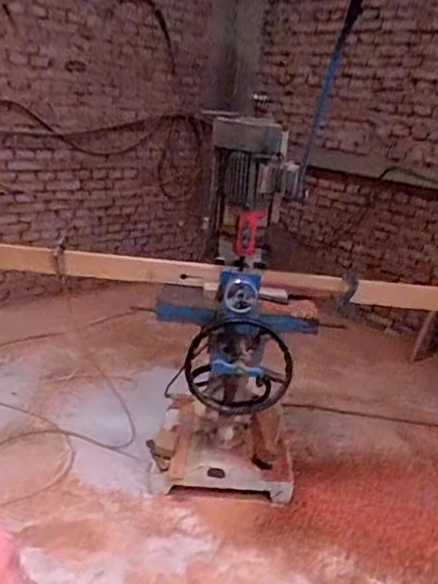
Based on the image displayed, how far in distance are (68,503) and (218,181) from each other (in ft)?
3.934

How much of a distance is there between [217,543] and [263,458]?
335mm

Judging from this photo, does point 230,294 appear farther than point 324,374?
No

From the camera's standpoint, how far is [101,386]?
2.437 meters

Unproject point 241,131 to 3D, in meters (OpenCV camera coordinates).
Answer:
(0.066, -0.459, 1.610)

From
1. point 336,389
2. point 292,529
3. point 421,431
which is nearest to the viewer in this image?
point 292,529

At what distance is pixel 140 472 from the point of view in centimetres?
203.3

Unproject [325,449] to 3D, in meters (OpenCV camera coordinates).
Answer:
(0.445, 0.656, 2.223)

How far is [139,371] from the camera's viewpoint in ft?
9.242

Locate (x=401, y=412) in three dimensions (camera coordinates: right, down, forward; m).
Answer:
(0.898, 0.591, 2.620)

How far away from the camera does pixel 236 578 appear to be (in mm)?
1578

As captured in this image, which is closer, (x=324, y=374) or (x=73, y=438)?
(x=73, y=438)

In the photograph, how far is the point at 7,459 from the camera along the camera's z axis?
213.8 cm

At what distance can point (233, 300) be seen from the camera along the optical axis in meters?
1.600

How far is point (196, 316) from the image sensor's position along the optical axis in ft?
5.641

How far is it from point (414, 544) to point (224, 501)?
66.1 cm

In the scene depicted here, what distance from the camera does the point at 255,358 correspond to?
1596mm

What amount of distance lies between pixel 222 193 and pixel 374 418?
1394 mm

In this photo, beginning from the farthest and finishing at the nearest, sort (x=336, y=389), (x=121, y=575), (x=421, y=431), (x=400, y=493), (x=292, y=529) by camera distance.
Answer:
(x=336, y=389), (x=421, y=431), (x=400, y=493), (x=292, y=529), (x=121, y=575)

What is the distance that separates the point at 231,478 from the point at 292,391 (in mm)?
845

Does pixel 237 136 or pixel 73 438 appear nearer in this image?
pixel 237 136

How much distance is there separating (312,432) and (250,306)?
103.0cm

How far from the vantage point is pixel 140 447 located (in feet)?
7.084
